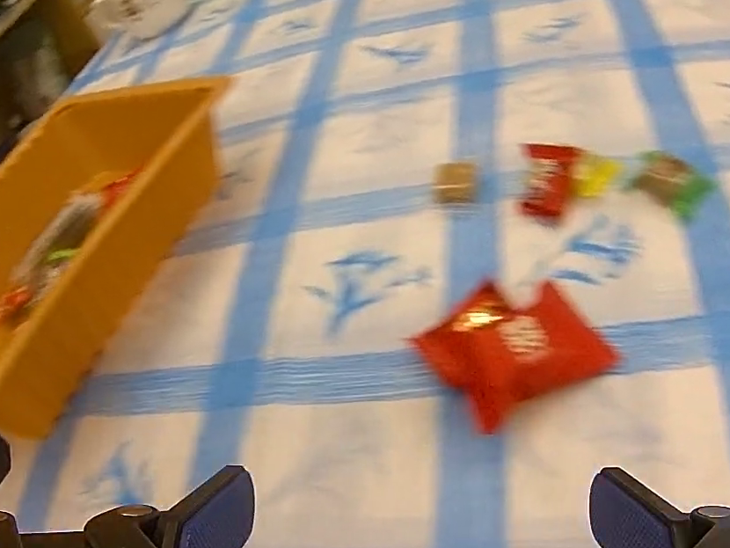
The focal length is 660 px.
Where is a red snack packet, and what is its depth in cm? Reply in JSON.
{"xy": [552, 162], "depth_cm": 31.3}
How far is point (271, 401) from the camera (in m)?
0.302
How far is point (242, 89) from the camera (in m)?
0.507
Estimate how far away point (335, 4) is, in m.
0.562
